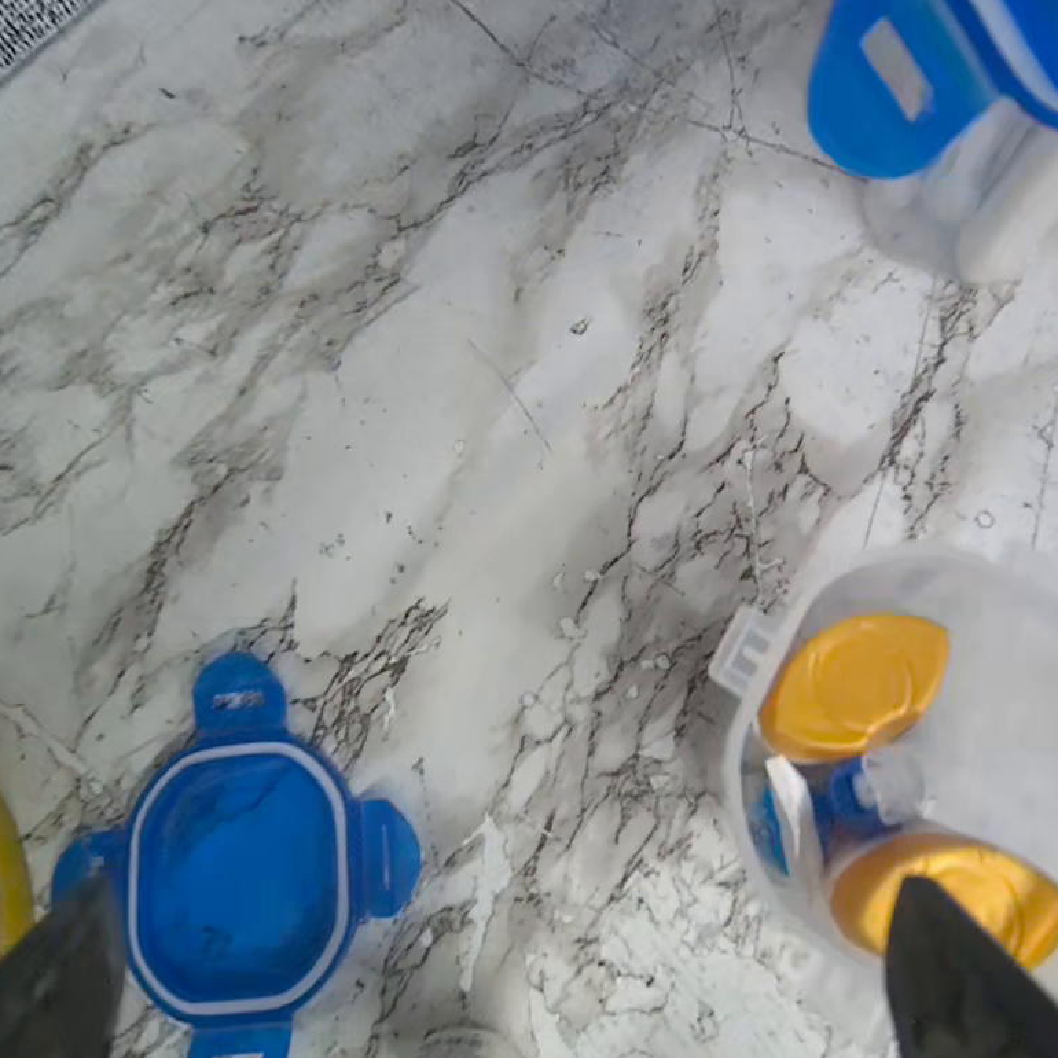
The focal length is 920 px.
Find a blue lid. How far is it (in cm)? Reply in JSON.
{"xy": [249, 862], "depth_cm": 30.1}
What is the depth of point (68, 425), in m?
0.357
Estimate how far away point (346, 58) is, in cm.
39.5
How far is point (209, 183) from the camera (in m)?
0.384
